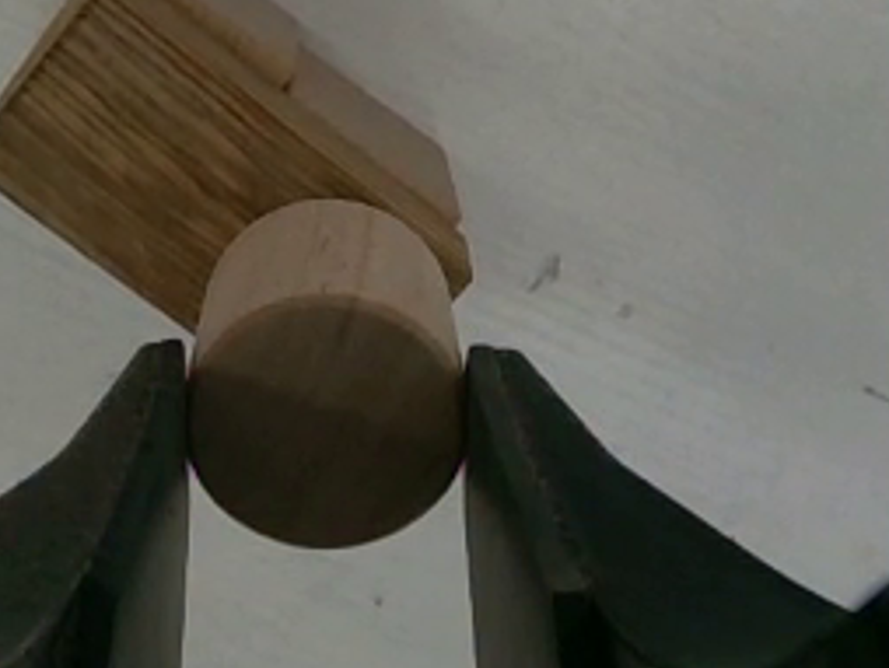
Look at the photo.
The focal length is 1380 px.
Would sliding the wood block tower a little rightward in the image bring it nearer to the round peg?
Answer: Yes
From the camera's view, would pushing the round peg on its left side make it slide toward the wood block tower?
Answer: No
